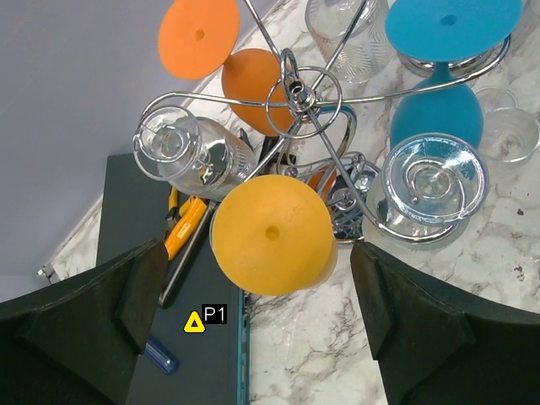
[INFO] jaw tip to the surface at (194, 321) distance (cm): 42.5
